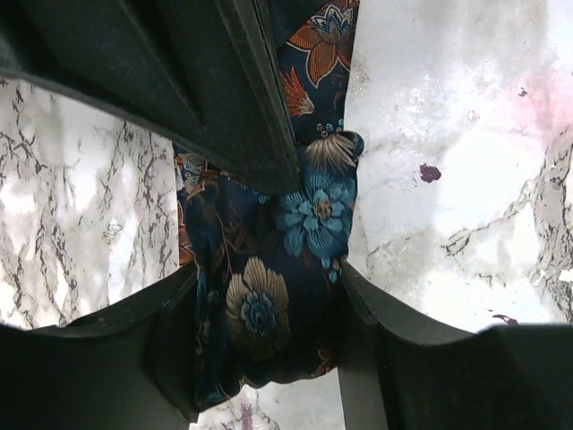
Quick sanity check: is the fabric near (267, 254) closer than 3 centimetres to the end effector tips? (Y/N)
N
